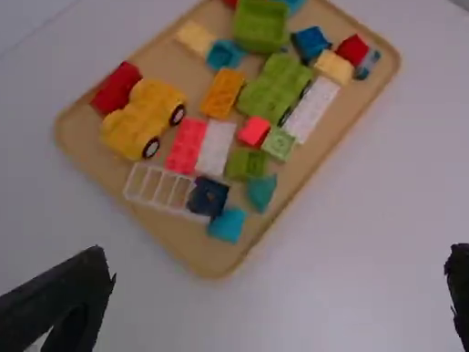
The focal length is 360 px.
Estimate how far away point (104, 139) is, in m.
0.380
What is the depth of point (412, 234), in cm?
39.9
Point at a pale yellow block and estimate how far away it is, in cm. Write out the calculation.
Location: (334, 67)
Edge pixels: (319, 57), (351, 78)
Apparent size = sqrt((351 - 319)**2 + (78 - 57)**2) = 38 px
Actual size ~ 5.0 cm
Distance from the camera = focal length * actual size / apparent size = 360 * 5.0 / 38 = 47.4 cm
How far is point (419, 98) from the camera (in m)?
0.468
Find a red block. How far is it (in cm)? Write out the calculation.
Location: (111, 97)
Edge pixels: (97, 110), (138, 69)
Apparent size = sqrt((138 - 97)**2 + (110 - 69)**2) = 58 px
Actual size ~ 6.5 cm
Distance from the camera = focal length * actual size / apparent size = 360 * 6.5 / 58 = 40.3 cm
